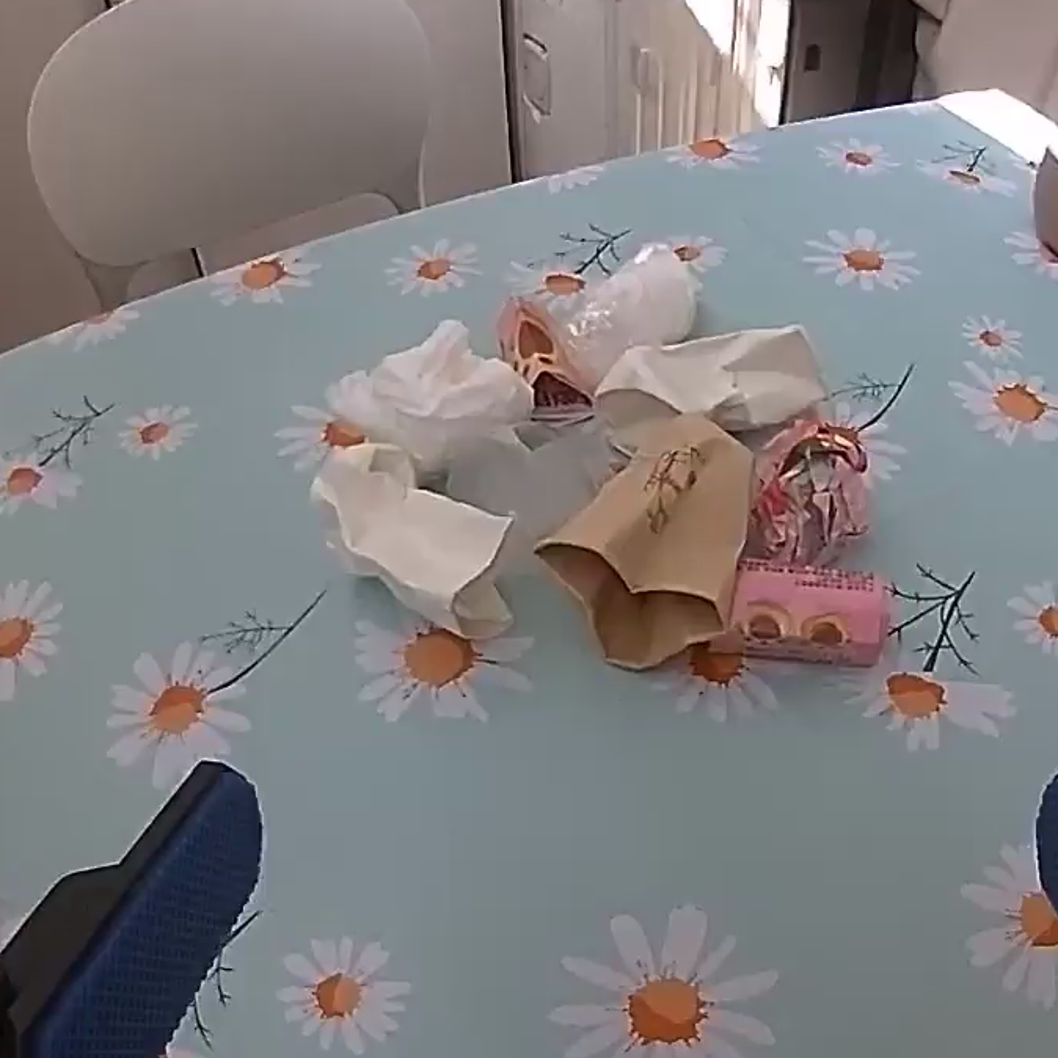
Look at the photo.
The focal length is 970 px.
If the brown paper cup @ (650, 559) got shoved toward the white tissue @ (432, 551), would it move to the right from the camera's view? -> no
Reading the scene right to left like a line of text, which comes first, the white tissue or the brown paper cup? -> the brown paper cup
